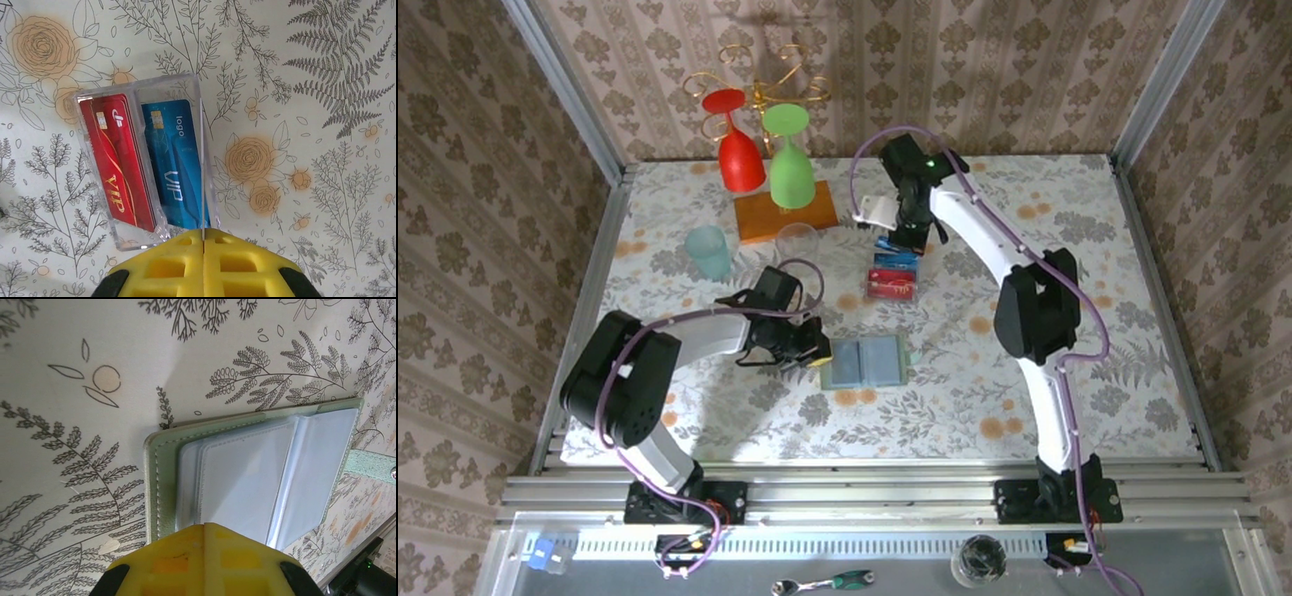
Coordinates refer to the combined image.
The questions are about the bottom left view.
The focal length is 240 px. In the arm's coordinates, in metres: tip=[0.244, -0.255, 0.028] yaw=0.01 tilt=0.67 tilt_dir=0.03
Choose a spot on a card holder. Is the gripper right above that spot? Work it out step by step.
Card holder: at (250, 462)
Going straight down, the gripper lands at: (184, 517)
Error right in the picture ≈ 0.029 m
Error up in the picture ≈ 0.020 m
Picture right, in the arm's axes = (cos(yaw), sin(yaw)) = (cos(0.01), sin(0.01)) = (1.000, 0.010)
Picture up, in the arm's axes = (-sin(yaw), cos(yaw)) = (-0.010, 1.000)
Move = error right * picture right + error up * picture up = 0.029 * (1.000, 0.010) + 0.020 * (-0.010, 1.000) = (0.029, 0.020) m
Goal = tip + move = (0.244, -0.255) + (0.029, 0.020) = (0.273, -0.235) m
Distance to move = sqrt(0.029^2 + 0.020^2) = 0.035 m
Lined up (within 0.02 m)? 0.035 >= 0.02, so no
